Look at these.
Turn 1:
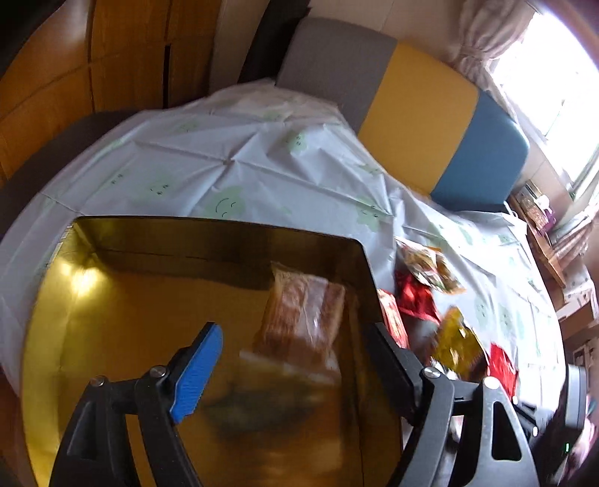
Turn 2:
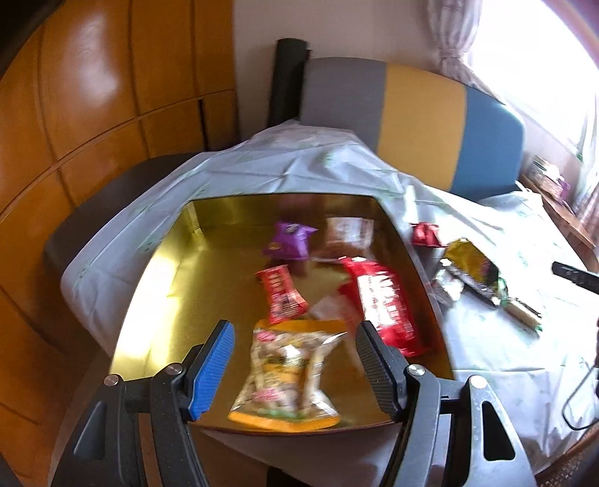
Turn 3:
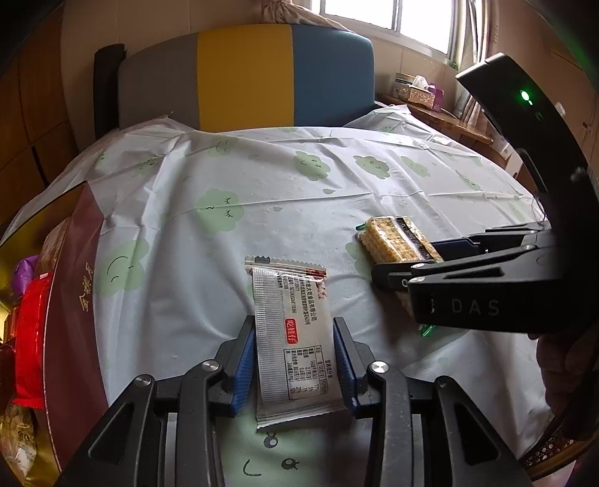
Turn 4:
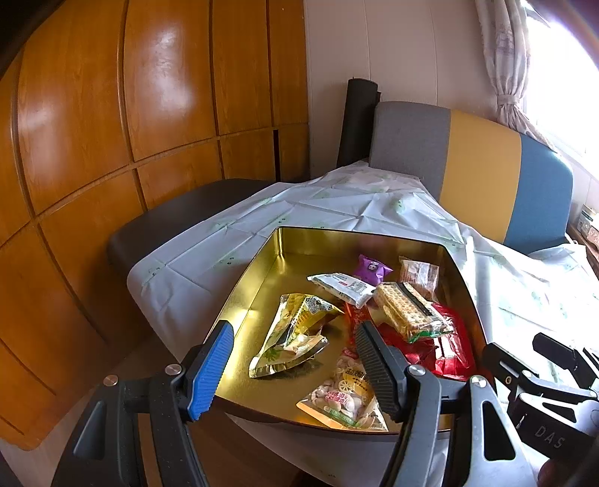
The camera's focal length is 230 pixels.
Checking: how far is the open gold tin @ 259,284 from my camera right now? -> 32.1 cm
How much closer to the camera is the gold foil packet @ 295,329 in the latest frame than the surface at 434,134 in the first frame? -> 43.2 cm
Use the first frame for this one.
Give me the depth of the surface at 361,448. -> 14.1 cm
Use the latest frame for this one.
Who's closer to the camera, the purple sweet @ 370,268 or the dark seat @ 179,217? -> The purple sweet
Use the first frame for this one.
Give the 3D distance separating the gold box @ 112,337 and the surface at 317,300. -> 18.3 cm
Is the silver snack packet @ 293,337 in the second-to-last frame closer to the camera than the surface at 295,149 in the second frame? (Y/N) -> Y
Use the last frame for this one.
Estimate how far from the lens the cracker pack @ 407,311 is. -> 20.4 cm
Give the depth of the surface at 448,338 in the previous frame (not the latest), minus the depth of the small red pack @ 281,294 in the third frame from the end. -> -10.6 cm
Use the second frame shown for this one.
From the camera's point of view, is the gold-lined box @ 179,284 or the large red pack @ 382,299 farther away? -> The gold-lined box
